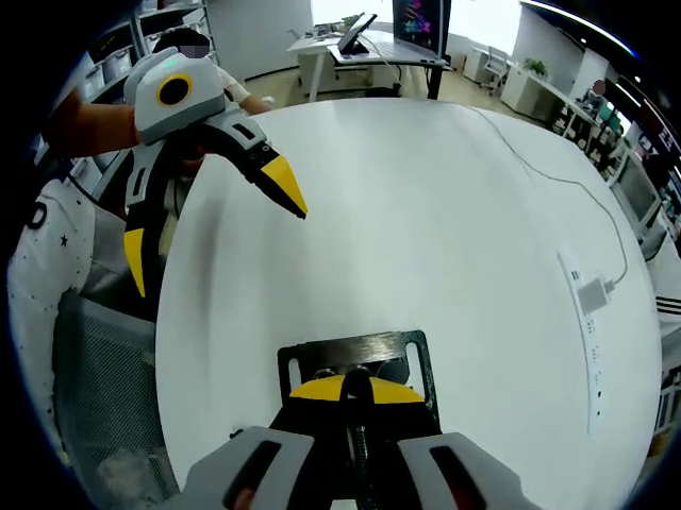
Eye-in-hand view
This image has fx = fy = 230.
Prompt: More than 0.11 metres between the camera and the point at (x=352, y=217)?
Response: Yes

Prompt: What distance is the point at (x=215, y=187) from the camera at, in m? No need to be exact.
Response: 0.30

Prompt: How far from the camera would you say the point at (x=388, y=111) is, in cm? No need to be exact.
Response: 38

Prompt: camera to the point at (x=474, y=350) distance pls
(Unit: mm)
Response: 193

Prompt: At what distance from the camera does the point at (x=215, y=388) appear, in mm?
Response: 182

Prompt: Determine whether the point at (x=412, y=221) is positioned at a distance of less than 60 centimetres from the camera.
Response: Yes

